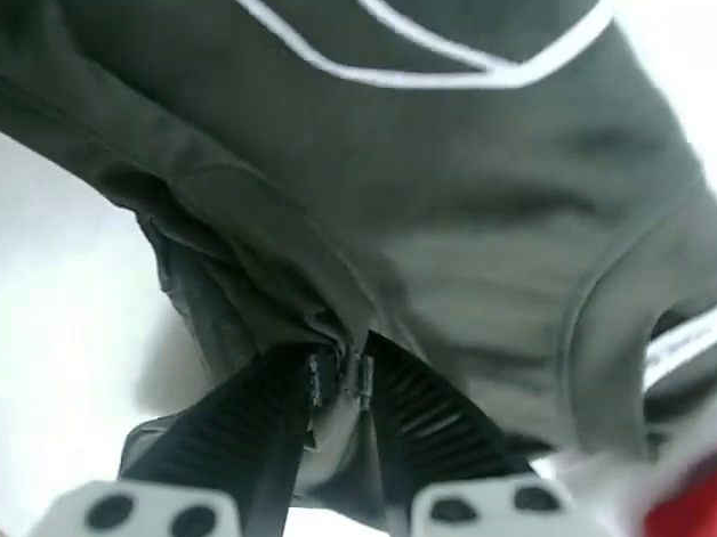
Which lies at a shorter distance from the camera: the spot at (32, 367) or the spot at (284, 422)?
The spot at (284, 422)
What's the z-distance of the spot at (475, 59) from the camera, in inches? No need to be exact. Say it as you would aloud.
Five inches
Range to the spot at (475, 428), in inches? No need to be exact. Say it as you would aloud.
Four inches
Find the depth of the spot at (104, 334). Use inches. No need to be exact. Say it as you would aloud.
Seven inches
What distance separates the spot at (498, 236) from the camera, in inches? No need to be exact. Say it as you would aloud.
Five inches
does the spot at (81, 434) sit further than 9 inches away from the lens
No
